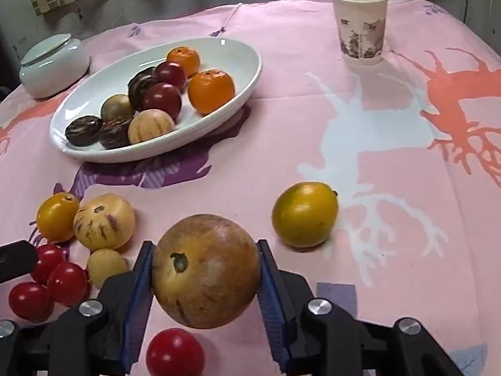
Input: Does `assert z(the yellow-green fruit located at 305,216) >= z(the round brown fruit located at 210,290)` pass, with z the distance along the camera's optical axis?
Output: Yes.
Input: If a robot that mixes up left and right were told to grab the one on the right in this view, which of the round brown fruit located at 210,290 or the yellow-green fruit located at 305,216 would it grab?
Output: The round brown fruit.
Input: Cutting the photo along a vertical line between the yellow-green fruit located at 305,216 and the red tomato located at 175,356, which half, left or right, would the yellow-green fruit located at 305,216 end up in?
Output: Right.
Input: Suppose a depth sensor's output is colored so far things are bright and near things are dark. Which of the yellow-green fruit located at 305,216 or the paper cup located at 359,26 shows up brighter?
Output: The paper cup.
